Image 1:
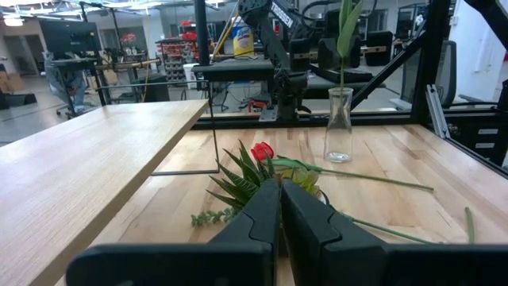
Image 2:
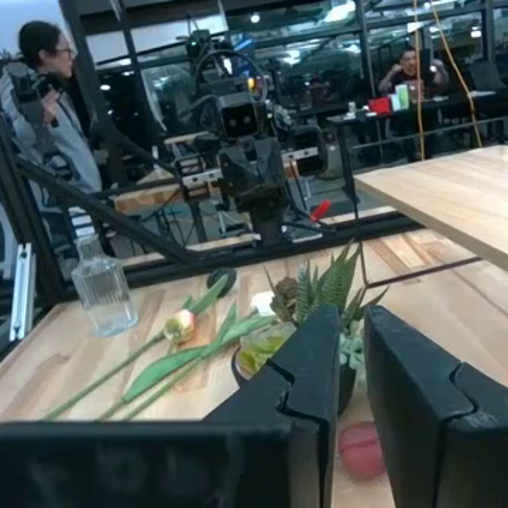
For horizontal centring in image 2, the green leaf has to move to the right.
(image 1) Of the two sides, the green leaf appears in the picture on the right.
